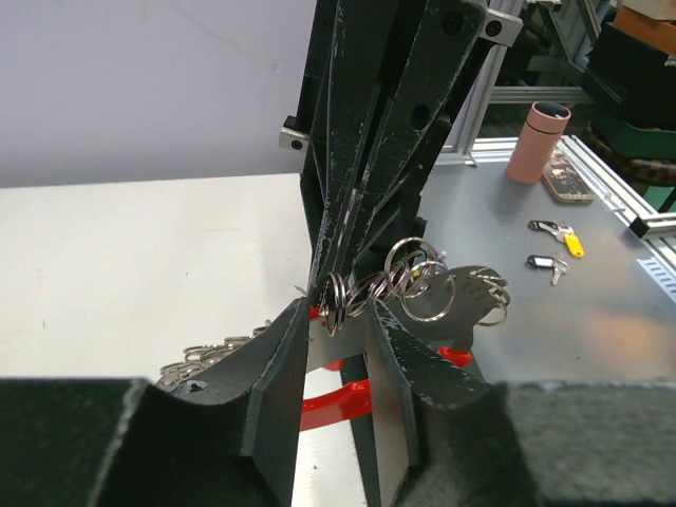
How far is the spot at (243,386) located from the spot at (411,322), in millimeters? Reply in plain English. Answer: Measured point to point, the spot at (243,386) and the spot at (411,322) are 123 mm apart.
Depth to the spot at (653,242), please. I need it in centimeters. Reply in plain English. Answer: From where the picture was taken, the spot at (653,242) is about 68.2 cm away.
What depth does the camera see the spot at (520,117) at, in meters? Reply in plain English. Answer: From where the picture was taken, the spot at (520,117) is about 2.444 m away.
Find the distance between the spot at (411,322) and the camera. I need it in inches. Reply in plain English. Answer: The spot at (411,322) lies at roughly 7.3 in from the camera.
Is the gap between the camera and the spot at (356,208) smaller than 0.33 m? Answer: yes
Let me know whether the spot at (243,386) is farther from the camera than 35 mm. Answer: yes
